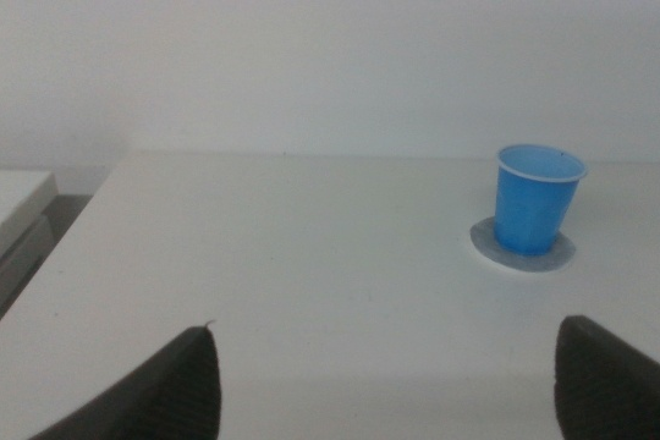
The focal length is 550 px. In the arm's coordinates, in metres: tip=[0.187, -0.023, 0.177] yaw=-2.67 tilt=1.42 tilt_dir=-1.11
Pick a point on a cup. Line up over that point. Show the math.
Cup: pixel (534, 199)
Going straight down, the gripper lands: below the image
Error right in the image ≈ 0.133 m
Error up in the image ≈ 0.286 m
Image right, in the arm's axes = (cos(yaw), sin(yaw)) = (cos(-2.67), sin(-2.67)) = (-0.891, -0.454)
Image up, in the arm's axes = (-sin(yaw), cos(yaw)) = (0.454, -0.891)
Move = error right × image right + error up × image up = 0.133 × (-0.891, -0.454) + 0.286 × (0.454, -0.891) = (0.011, -0.315) m
New position = tip + move = (0.187, -0.023) + (0.011, -0.315) = (0.198, -0.338) m
Distance to move = √(0.011² + (-0.315)²) = 0.315 m
Lined up to begin with (within 0.02 m)? 0.315 ≥ 0.02, so no
